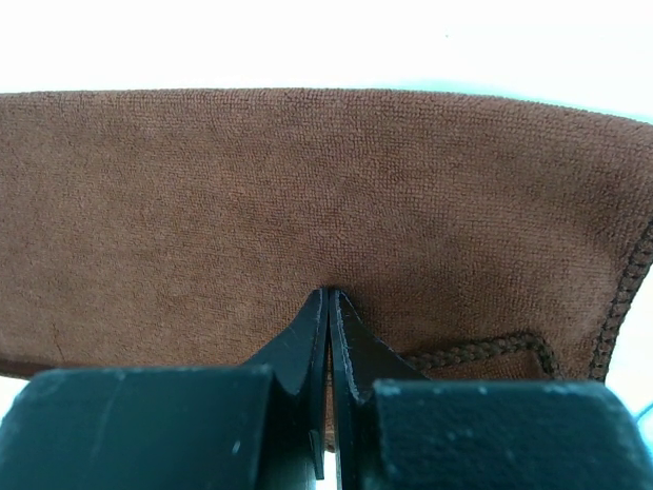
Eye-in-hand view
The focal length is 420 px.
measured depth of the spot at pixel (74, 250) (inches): 7.0
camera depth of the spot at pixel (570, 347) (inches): 5.1
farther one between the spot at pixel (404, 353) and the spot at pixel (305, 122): spot at pixel (404, 353)
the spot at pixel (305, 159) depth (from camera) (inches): 5.1
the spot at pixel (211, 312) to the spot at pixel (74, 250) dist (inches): 2.6
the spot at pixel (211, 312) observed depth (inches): 6.6
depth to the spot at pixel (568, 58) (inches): 4.1
